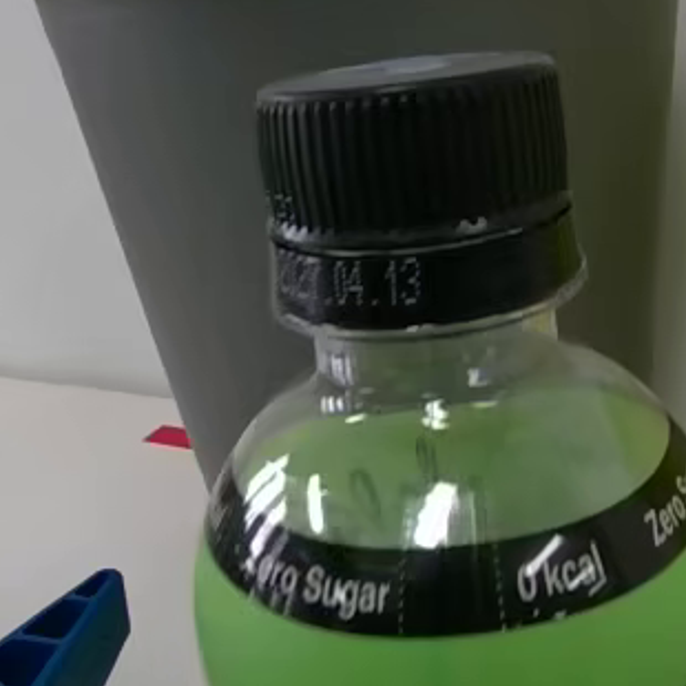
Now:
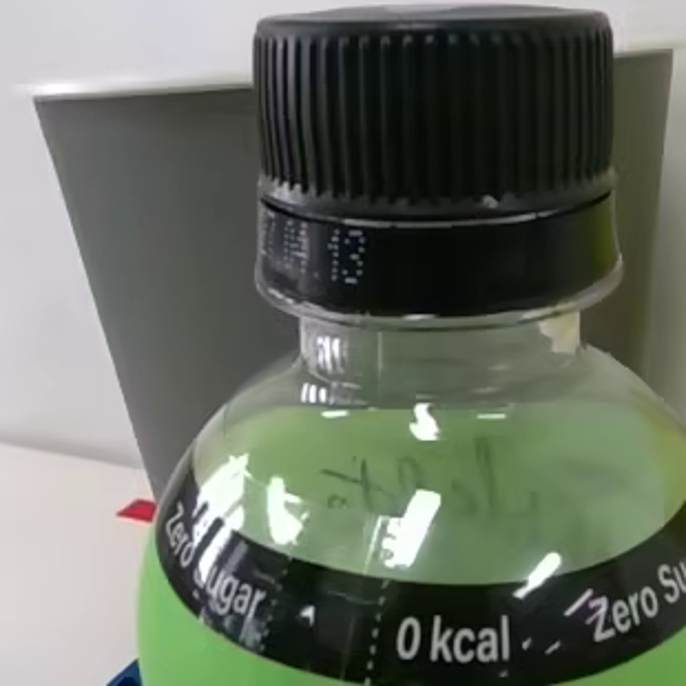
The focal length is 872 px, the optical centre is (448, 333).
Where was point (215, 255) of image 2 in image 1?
[219, 133]
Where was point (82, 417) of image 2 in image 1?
[104, 349]
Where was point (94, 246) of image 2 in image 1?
[98, 137]
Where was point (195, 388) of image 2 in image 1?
[206, 277]
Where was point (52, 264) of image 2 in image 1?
[65, 195]
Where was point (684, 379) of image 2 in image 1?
out of view
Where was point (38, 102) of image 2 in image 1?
out of view
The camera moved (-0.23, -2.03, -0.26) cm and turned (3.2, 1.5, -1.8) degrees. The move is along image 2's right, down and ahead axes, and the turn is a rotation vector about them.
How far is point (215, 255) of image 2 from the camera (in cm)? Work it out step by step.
Match in image 1: (219, 133)
Lens distortion: small
Corrected for the turn = (219, 133) rotated by (-3.2, -1.5, 1.8) degrees = (203, 175)
Shift in y = 175 − 255 = -80 px
Pixels from centre = 175 − 333 = -158 px
Depth = (focal length × move down − pixels from centre × move ahead) / shift = (872 × (-2.03) − (-158) × (-0.26)) / (-80) = (-1770.16 − 41.08) / (-80) = -1811.24 / (-80) = 22.6 cm
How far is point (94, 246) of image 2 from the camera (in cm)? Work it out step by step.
Match in image 1: (98, 137)
Lens distortion: small
Corrected for the turn = (98, 137) rotated by (-3.2, -1.5, 1.8) degrees = (81, 175)
Shift in y = 175 − 246 = -71 px
Pixels from centre = 175 − 333 = -158 px
Depth = (focal length × move down − pixels from centre × move ahead) / shift = (872 × (-2.03) − (-158) × (-0.26)) / (-71) = (-1770.16 − 41.08) / (-71) = -1811.24 / (-71) = 25.5 cm
